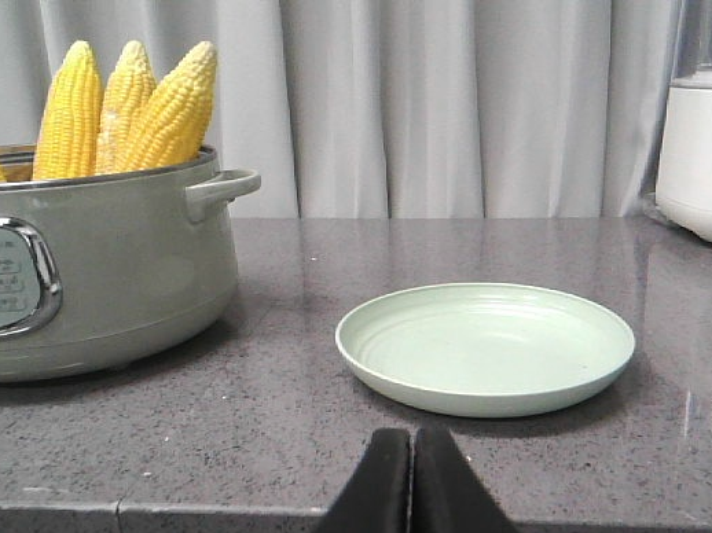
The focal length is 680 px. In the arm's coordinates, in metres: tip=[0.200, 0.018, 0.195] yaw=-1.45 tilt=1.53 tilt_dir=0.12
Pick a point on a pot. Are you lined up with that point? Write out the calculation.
Pot: at (101, 271)
Going straight down, the gripper lands: below the picture
Offset right in the picture ≈ -0.188 m
Offset up in the picture ≈ 0.300 m
Picture right, in the arm's axes = (cos(yaw), sin(yaw)) = (cos(-1.45), sin(-1.45)) = (0.121, -0.993)
Picture up, in the arm's axes = (-sin(yaw), cos(yaw)) = (0.993, 0.121)
Move = offset right × picture right + offset up × picture up = -0.188 × (0.121, -0.993) + 0.300 × (0.993, 0.121) = (0.275, 0.223) m
Target = tip + move = (0.200, 0.018) + (0.275, 0.223) = (0.475, 0.241) m
Length of the move = √(0.275² + 0.223²) = 0.354 m
Lined up (within 0.02 m)? 0.354 ≥ 0.02, so no
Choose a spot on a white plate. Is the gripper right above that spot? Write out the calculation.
White plate: at (448, 349)
Going straight down, the gripper lands: below the picture
Offset right in the picture ≈ 0.026 m
Offset up in the picture ≈ 0.326 m
Picture right, in the arm's axes = (cos(yaw), sin(yaw)) = (cos(-1.45), sin(-1.45)) = (0.121, -0.993)
Picture up, in the arm's axes = (-sin(yaw), cos(yaw)) = (0.993, 0.121)
Move = offset right × picture right + offset up × picture up = 0.026 × (0.121, -0.993) + 0.326 × (0.993, 0.121) = (0.327, 0.014) m
Target = tip + move = (0.200, 0.018) + (0.327, 0.014) = (0.527, 0.032) m
Length of the move = √(0.327² + 0.014²) = 0.327 m
Lined up (within 0.02 m)? 0.327 ≥ 0.02, so no
